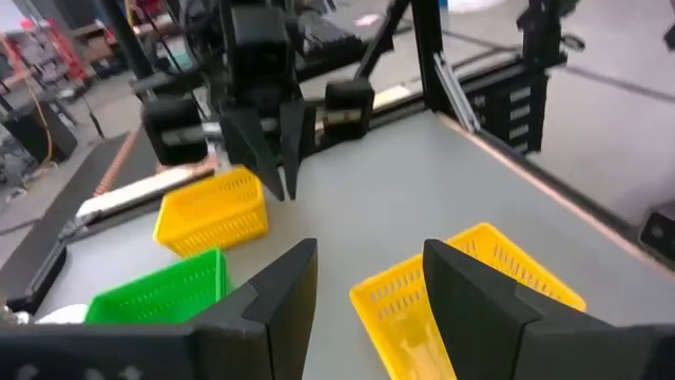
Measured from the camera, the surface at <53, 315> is 0.44 meters away.
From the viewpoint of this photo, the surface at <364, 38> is 0.94 meters away.
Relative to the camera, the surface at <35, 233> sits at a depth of 2.48 meters.
